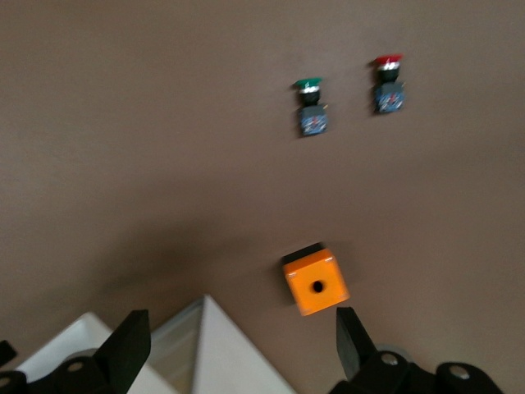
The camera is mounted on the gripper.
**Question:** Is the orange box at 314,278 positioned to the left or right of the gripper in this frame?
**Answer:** right

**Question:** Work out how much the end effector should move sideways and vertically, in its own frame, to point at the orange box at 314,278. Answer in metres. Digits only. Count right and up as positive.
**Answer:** (0.088, -0.095)

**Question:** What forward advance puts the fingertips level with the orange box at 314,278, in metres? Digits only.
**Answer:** 0.299

